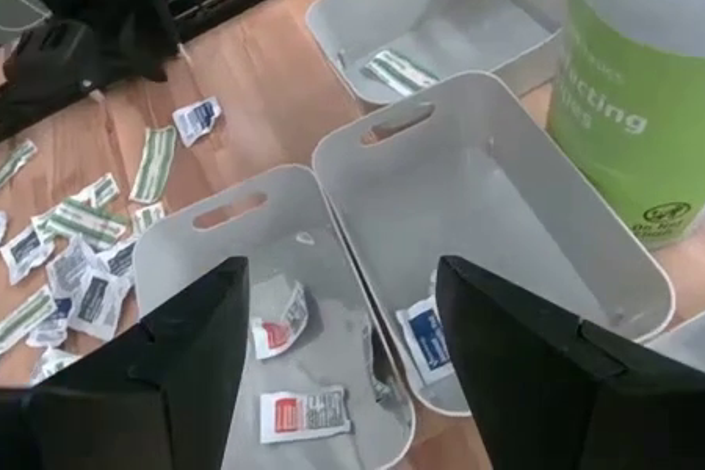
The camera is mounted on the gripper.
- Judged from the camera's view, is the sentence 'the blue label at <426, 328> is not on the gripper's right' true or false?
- False
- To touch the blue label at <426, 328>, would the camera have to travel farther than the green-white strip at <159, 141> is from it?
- No
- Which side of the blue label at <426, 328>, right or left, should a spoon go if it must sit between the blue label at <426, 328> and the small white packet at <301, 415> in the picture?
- Left
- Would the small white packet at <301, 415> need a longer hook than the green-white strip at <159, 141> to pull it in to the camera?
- No
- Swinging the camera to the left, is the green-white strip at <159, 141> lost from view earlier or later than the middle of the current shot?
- Later
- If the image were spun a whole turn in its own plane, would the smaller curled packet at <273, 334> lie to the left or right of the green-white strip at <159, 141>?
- Right
